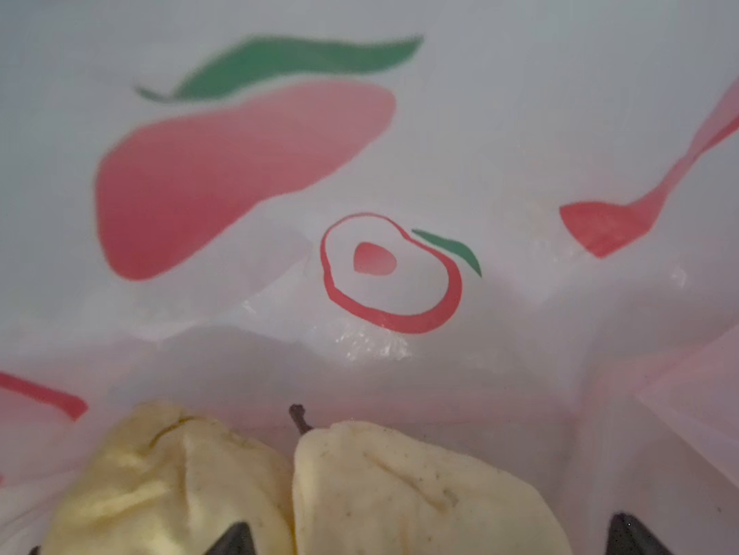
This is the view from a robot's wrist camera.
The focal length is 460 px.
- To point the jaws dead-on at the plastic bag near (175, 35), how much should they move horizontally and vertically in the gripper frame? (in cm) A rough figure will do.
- Go 14cm left and 8cm up.
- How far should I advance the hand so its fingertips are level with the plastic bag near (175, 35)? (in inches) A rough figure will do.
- About 9in, forward only.
